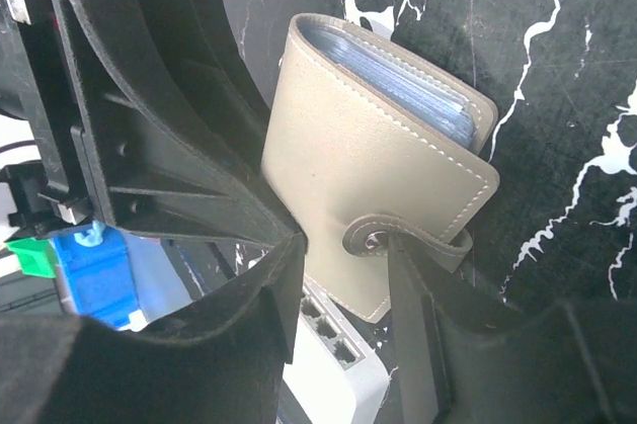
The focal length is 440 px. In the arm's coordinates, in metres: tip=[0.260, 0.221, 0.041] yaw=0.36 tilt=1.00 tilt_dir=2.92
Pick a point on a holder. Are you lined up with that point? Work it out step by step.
Holder: at (356, 161)
Where the gripper would land if lowered straight down: (355, 237)
Error right in the image: about 0.000 m
Error up in the image: about 0.028 m
Image right, in the arm's axes = (cos(yaw), sin(yaw)) = (cos(0.36), sin(0.36)) = (0.936, 0.352)
Image up, in the arm's axes = (-sin(yaw), cos(yaw)) = (-0.352, 0.936)
Move = error right * image right + error up * image up = 0.000 * (0.936, 0.352) + 0.028 * (-0.352, 0.936) = (-0.010, 0.026) m
Goal = tip + move = (0.260, 0.221) + (-0.010, 0.026) = (0.250, 0.247) m
Distance to move = sqrt((-0.010)^2 + 0.026^2) = 0.028 m
Lined up (within 0.02 m)? 0.028 >= 0.02, so no
